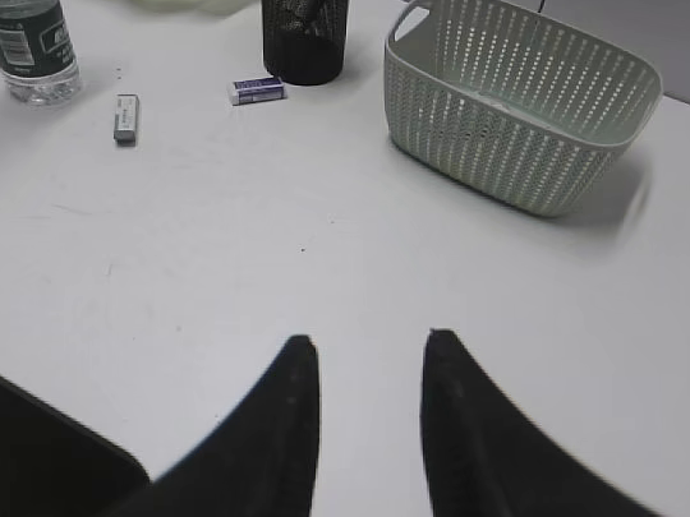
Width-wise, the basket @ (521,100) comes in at 19.1 centimeters.
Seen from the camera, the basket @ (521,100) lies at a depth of 58.9 centimeters.
